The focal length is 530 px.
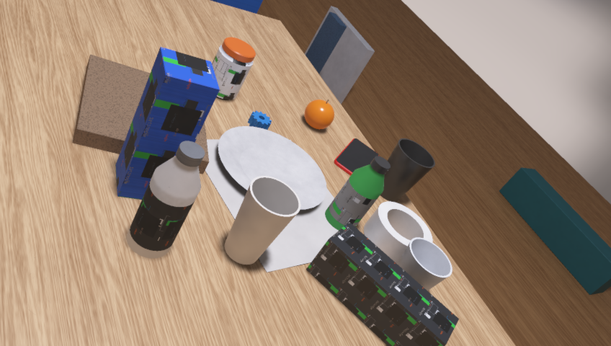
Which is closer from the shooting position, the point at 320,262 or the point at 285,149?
the point at 320,262

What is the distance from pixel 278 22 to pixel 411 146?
0.65 meters

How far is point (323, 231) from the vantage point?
2.873ft

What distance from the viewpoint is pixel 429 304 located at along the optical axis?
2.441ft

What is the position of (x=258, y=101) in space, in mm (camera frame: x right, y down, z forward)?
(-99, -148, 1098)

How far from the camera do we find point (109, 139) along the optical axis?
2.478 feet

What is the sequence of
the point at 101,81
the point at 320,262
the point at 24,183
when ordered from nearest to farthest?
the point at 24,183, the point at 320,262, the point at 101,81

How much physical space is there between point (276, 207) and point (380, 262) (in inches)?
6.76

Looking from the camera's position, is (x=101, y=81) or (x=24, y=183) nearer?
(x=24, y=183)

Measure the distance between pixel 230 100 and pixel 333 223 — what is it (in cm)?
34.0

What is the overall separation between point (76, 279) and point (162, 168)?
157 millimetres

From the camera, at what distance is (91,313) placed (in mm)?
570

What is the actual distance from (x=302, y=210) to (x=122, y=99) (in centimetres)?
34.2

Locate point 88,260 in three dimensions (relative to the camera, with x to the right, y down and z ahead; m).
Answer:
(-0.255, 0.103, 0.618)

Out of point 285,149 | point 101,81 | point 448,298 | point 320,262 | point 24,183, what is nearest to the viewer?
point 24,183

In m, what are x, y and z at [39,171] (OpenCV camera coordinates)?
(-0.345, -0.001, 0.680)

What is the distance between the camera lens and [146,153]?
0.68 m

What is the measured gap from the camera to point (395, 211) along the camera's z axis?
0.95 metres

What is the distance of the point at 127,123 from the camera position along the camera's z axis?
79.4cm

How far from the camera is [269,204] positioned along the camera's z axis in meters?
0.74

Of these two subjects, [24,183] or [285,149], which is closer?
[24,183]

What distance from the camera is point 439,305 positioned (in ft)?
2.47

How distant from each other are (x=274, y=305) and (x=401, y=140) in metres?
0.47
